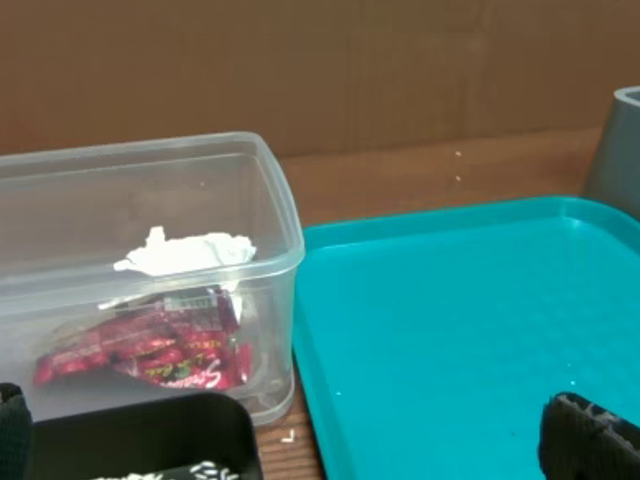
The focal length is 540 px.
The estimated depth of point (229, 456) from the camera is 27.1 centimetres.
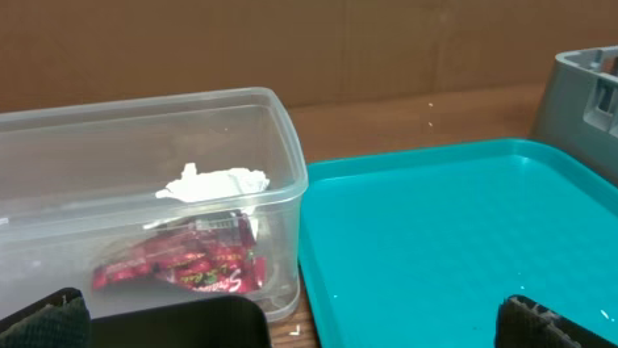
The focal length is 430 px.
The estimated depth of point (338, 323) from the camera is 29.9 centimetres.
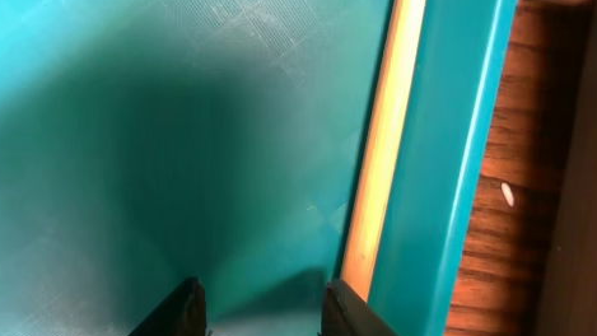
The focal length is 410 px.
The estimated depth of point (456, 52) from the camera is 9.3 centimetres.
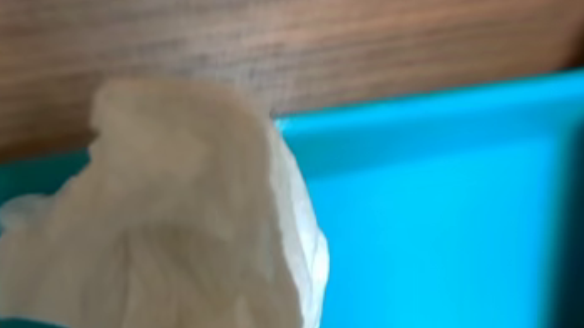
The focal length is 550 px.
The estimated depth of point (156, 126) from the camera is 9.6 centimetres.
